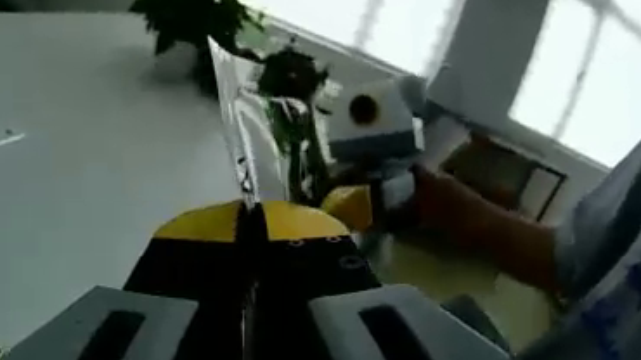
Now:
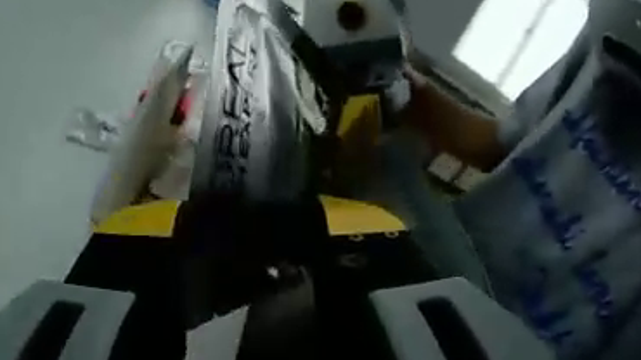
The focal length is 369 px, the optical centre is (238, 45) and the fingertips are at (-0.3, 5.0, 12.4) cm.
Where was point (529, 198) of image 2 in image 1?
[596, 352]
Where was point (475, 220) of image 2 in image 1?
out of view
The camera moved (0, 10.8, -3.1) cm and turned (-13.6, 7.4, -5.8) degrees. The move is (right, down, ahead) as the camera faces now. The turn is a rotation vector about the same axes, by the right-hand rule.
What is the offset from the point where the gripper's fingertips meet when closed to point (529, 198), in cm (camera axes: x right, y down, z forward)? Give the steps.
Match in image 1: (596, 352)
Lens distortion: too large to triangulate
Depth ≈ 20.5 cm
Right of the camera ≈ 23.1 cm
Down from the camera ≈ 12.2 cm
Offset = (right, down, depth) - fingertips = (23.1, 12.2, 20.5) - (-0.3, 5.0, 12.4) = (23.4, 7.2, 8.1) cm
Would closing now pinch that exact spot? no
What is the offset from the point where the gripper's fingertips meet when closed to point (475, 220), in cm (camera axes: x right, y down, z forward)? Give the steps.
Match in image 1: out of view, so can't triangulate
Depth ≈ 24.2 cm
Right of the camera ≈ 20.4 cm
Down from the camera ≈ 15.1 cm
Offset = (right, down, depth) - fingertips = (20.4, 15.1, 24.2) - (-0.3, 5.0, 12.4) = (20.7, 10.1, 11.8) cm
Would closing now pinch that exact spot? no
